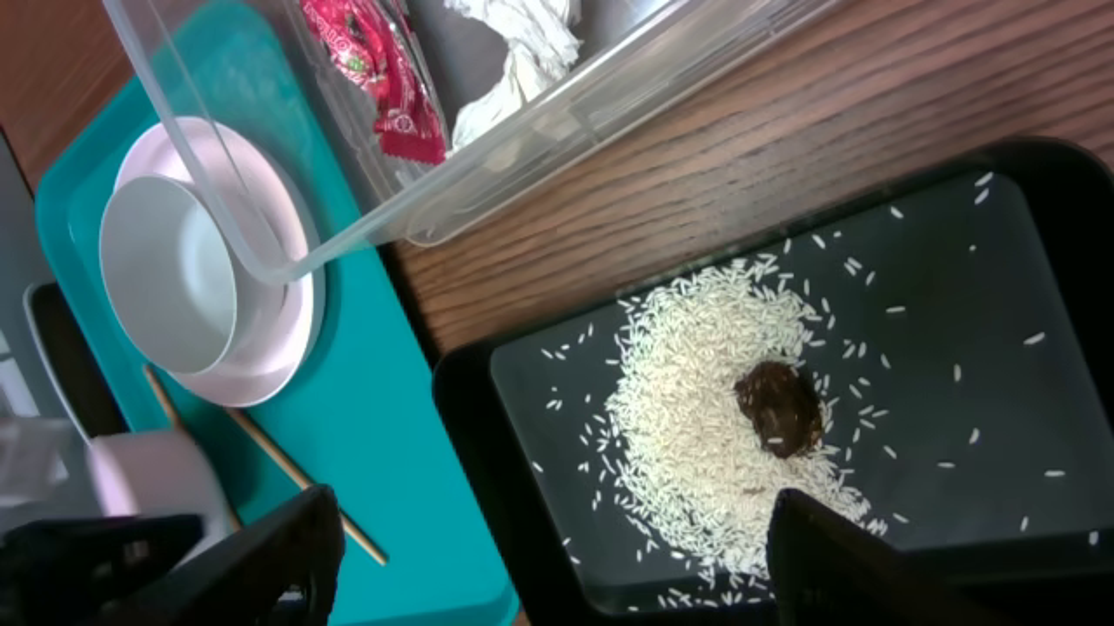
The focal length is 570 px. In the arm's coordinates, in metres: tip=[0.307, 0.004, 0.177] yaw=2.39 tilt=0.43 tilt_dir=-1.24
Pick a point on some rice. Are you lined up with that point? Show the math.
Rice: pixel (705, 480)
Spot straight below the gripper: (703, 303)
Error right in the image ≈ 0.006 m
Error up in the image ≈ -0.087 m
Image right, in the arm's axes = (cos(yaw), sin(yaw)) = (cos(2.39), sin(2.39)) = (-0.731, 0.683)
Image up, in the arm's axes = (-sin(yaw), cos(yaw)) = (-0.683, -0.731)
Move = error right · image right + error up · image up = 0.006 · (-0.731, 0.683) + (-0.087) · (-0.683, -0.731) = (0.055, 0.068) m
Goal = tip + move = (0.307, 0.004) + (0.055, 0.068) = (0.362, 0.072) m
Length of the move = √(0.055² + 0.068²) = 0.087 m
Lined up (within 0.02 m)? 0.087 ≥ 0.02, so no
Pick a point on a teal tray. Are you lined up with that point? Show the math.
Teal tray: pixel (350, 419)
Spot straight below the gripper: (703, 303)
Error right in the image ≈ -0.216 m
Error up in the image ≈ -0.097 m
Image right, in the arm's axes = (cos(yaw), sin(yaw)) = (cos(2.39), sin(2.39)) = (-0.731, 0.683)
Image up, in the arm's axes = (-sin(yaw), cos(yaw)) = (-0.683, -0.731)
Move = error right · image right + error up · image up = -0.216 · (-0.731, 0.683) + (-0.097) · (-0.683, -0.731) = (0.224, -0.077) m
Goal = tip + move = (0.307, 0.004) + (0.224, -0.077) = (0.531, -0.073) m
Length of the move = √(0.224² + (-0.077)²) = 0.237 m
Lined up (within 0.02 m)? 0.237 ≥ 0.02, so no
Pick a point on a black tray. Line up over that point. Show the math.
Black tray: pixel (993, 294)
Spot straight below the gripper: (703, 303)
Error right in the image ≈ 0.107 m
Error up in the image ≈ 0.013 m
Image right, in the arm's axes = (cos(yaw), sin(yaw)) = (cos(2.39), sin(2.39)) = (-0.731, 0.683)
Image up, in the arm's axes = (-sin(yaw), cos(yaw)) = (-0.683, -0.731)
Move = error right · image right + error up · image up = 0.107 · (-0.731, 0.683) + 0.013 · (-0.683, -0.731) = (-0.087, 0.064) m
Goal = tip + move = (0.307, 0.004) + (-0.087, 0.064) = (0.220, 0.068) m
Length of the move = √((-0.087)² + 0.064²) = 0.108 m
Lined up before moving (within 0.02 m)? 0.108 ≥ 0.02, so no
